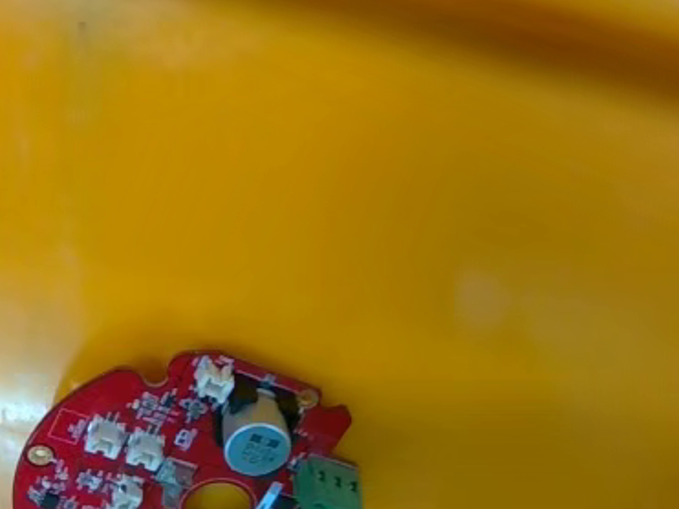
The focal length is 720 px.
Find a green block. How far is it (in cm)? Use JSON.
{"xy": [335, 495], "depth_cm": 18.9}
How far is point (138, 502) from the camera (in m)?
0.187
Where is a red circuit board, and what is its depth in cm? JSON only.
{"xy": [55, 486], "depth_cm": 19.1}
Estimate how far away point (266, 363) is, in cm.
19.1
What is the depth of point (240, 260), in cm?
18.1
